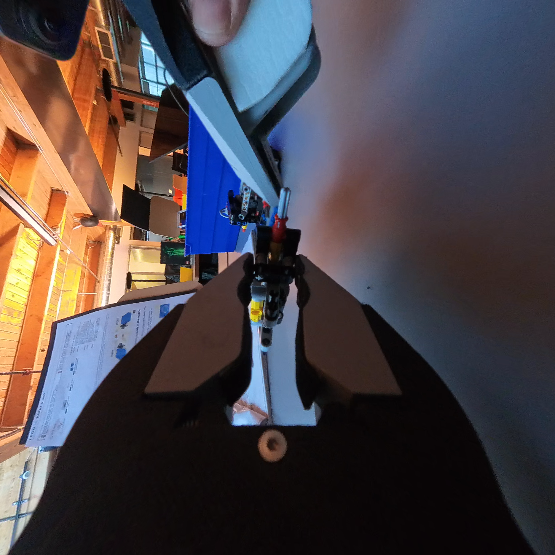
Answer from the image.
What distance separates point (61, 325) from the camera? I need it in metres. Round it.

approx. 0.63 metres

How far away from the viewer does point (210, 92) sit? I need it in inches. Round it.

approx. 4 inches

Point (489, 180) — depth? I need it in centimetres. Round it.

approx. 9 centimetres

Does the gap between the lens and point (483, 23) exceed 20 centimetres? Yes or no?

no

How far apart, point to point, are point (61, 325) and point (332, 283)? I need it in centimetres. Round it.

approx. 81 centimetres

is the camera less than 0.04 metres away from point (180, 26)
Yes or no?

no

